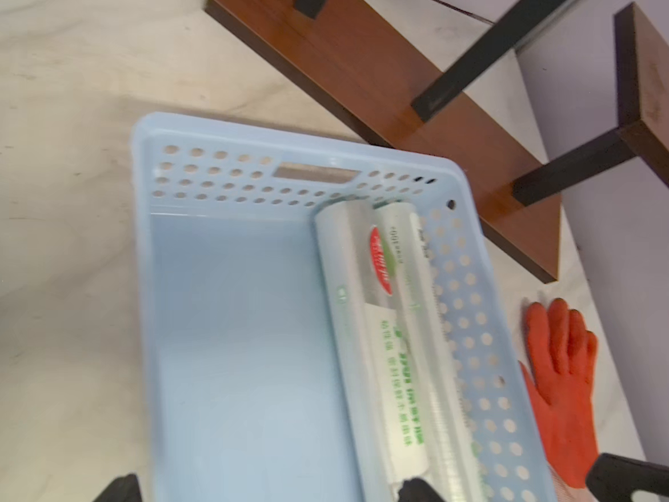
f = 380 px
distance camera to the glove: 442 mm
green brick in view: no
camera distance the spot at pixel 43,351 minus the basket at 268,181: -61 mm
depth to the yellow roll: no yellow roll in view
